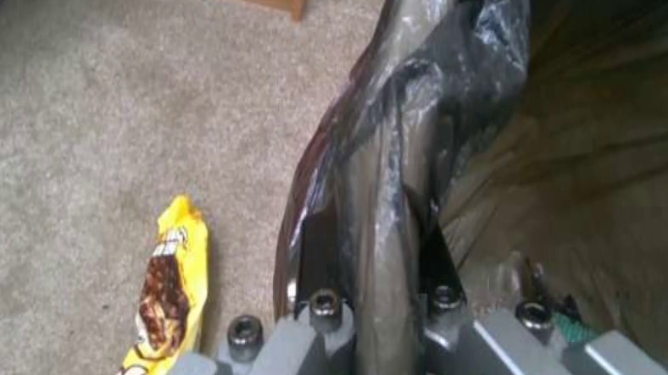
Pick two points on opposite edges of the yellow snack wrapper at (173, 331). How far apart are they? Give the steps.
Actual size ≈ 5.7 cm
Opposite edges: (135, 319), (199, 340)
Size in the image = √((199 - 135)² + (340 - 319)²) = 67 px
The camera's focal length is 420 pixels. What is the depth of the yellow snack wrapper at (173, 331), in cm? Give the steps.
Distance from the camera = focal length × actual size / size in the image = 420 × 5.7 / 67 = 35.7 cm
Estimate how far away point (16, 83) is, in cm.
51.6
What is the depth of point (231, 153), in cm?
50.5
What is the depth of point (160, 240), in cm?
41.4
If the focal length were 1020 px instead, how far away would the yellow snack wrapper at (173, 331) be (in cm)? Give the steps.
Distance from the camera = focal length × actual size / size in the image = 1020 × 5.7 / 67 = 86.8 cm
